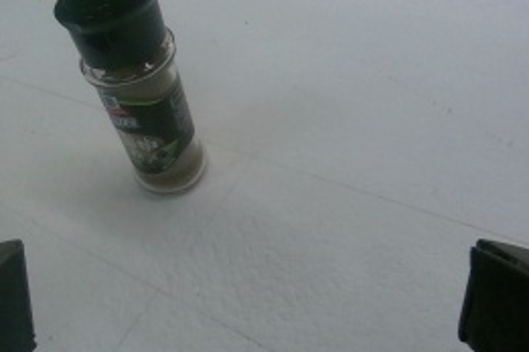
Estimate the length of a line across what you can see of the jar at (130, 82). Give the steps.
True span ~ 3.5 cm
Edge pixels: (98, 94), (176, 66)
Span in pixels = sqrt((176 - 98)**2 + (94 - 66)**2) = 83 px
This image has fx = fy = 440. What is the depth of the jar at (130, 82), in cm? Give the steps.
Distance = focal length * true span / span in pixels = 440 * 3.5 / 83 = 18.6 cm
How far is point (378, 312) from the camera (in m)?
0.183
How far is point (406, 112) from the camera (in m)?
0.242
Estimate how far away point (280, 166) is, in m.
0.238
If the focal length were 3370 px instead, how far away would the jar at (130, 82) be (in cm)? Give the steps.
Distance = focal length * true span / span in pixels = 3370 * 3.5 / 83 = 142.1 cm
